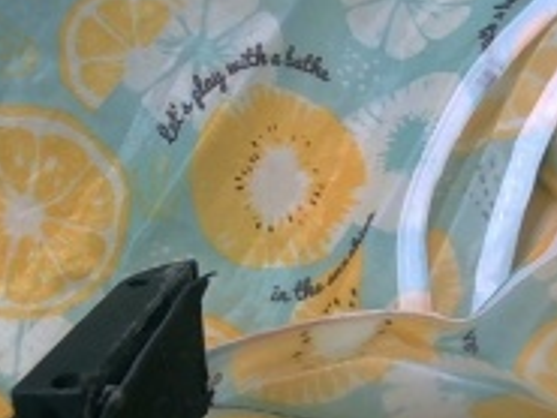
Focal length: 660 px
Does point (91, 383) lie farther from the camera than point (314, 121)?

No

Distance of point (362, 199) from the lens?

That's 17.0 cm.

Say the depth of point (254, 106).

It's 17.6 cm away.

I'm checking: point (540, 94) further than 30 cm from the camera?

No

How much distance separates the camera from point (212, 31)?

That's 17.9 cm.

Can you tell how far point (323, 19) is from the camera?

The depth is 18.1 cm.

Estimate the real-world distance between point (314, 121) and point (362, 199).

Looks like 2.5 cm.

